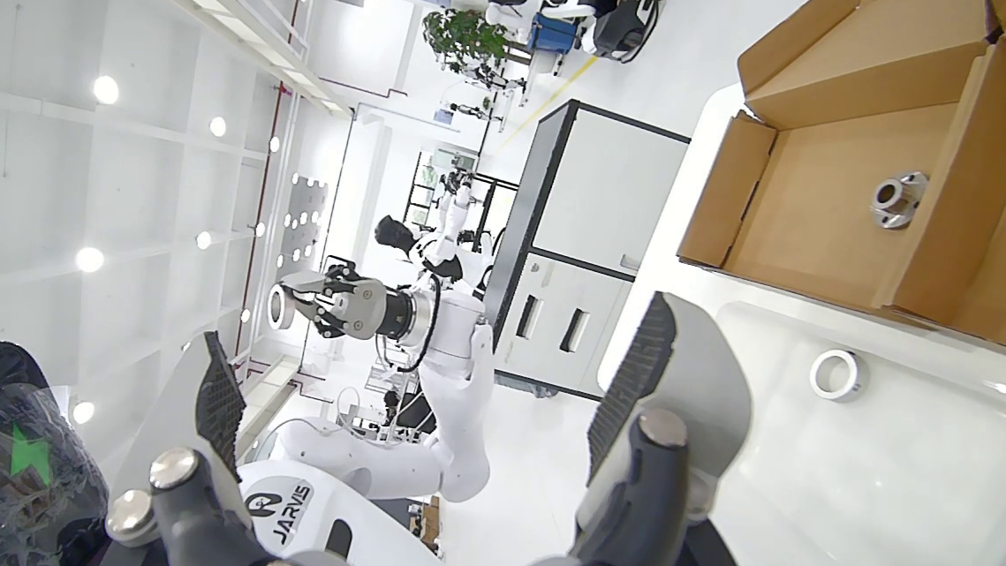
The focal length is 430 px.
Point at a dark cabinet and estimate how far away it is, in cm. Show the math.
Position in the image: (570, 257)
Edges: (529, 384), (619, 115)
Apparent span = sqrt((619 - 529)^2 + (384 - 115)^2) = 284 px
Physical span: about 76.6 cm
Distance from the camera = focal length * physical span / apparent span = 430 * 76.6 / 284 = 116.0 cm
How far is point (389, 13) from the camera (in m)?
5.602
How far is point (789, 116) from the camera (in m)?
0.509
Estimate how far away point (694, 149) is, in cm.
77.1
